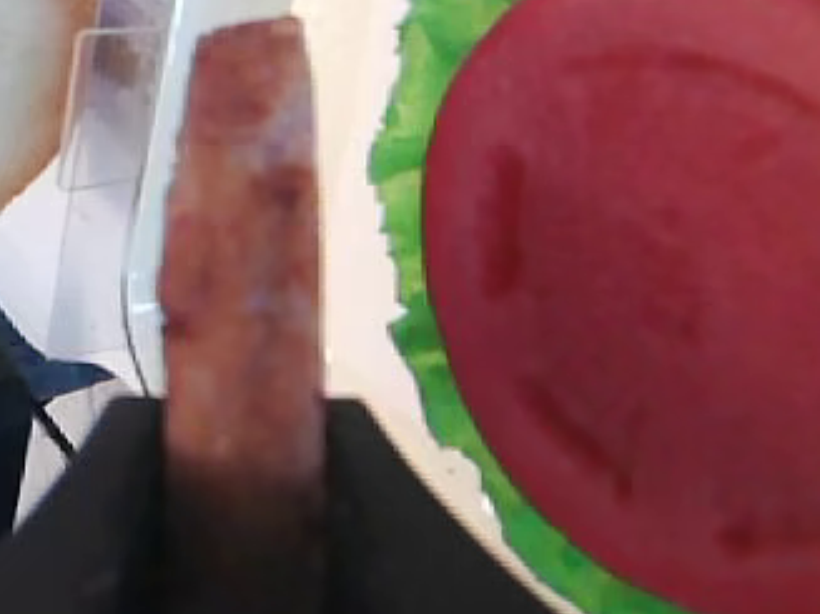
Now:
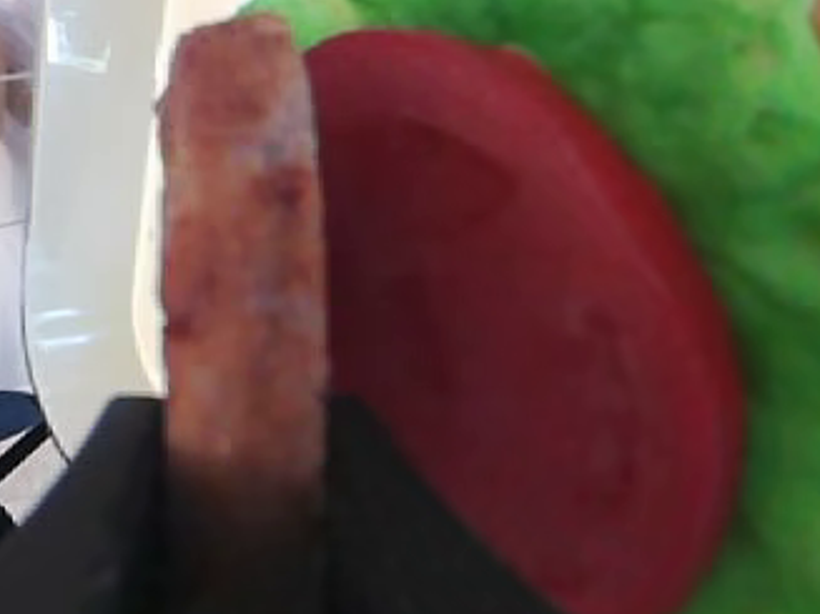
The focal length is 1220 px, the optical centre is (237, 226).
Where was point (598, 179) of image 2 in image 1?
out of view
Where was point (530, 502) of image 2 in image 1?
[784, 456]
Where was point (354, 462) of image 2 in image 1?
on the gripper
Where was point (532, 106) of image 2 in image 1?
out of view
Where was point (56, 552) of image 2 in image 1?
on the gripper
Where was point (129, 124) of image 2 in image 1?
hidden
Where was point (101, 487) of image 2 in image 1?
on the gripper
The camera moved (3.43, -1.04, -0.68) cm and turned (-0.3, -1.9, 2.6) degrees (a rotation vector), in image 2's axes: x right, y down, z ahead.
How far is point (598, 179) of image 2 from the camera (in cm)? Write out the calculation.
Same point in image 1: out of view, so can't triangulate
Depth by eye ~ 13.0 cm
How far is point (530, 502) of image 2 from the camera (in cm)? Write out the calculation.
Same point in image 1: (784, 456)
Lens distortion: small
With the camera's turn undone = (784, 456) rotated by (0.3, 1.9, -2.6) degrees = (843, 427)
Shift in x = 843 - 530 = 313 px
Pixels from centre = 843 - 237 = 606 px
Depth = (focal length * move right - pixels from centre * move ahead) / shift = (1220 * 3.43 - 606 * (-0.68)) / 313 = (4184.6 - (-412.08)) / 313 = 4596.68 / 313 = 14.7 cm
